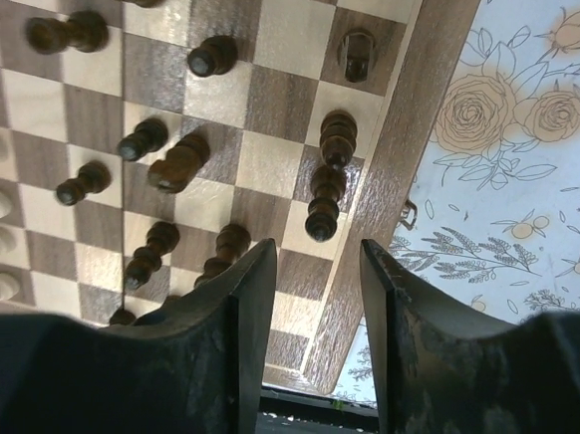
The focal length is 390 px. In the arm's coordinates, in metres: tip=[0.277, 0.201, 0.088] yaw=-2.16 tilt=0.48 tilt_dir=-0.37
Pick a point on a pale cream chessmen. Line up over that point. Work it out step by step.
Pale cream chessmen: at (7, 284)
Spot straight below the gripper: (317, 242)
Gap right in the image ≈ -0.198 m
Gap up in the image ≈ -0.062 m
Image right, in the arm's axes = (cos(yaw), sin(yaw)) = (cos(-2.16), sin(-2.16)) = (-0.556, -0.831)
Image up, in the arm's axes = (-sin(yaw), cos(yaw)) = (0.831, -0.556)
Move = gap right · image right + gap up · image up = -0.198 · (-0.556, -0.831) + (-0.062) · (0.831, -0.556) = (0.059, 0.199) m
New position = tip + move = (0.277, 0.201) + (0.059, 0.199) = (0.336, 0.400) m
Length of the move = √(0.059² + 0.199²) = 0.208 m
Lined up before the move (within 0.02 m)? 0.208 ≥ 0.02, so no
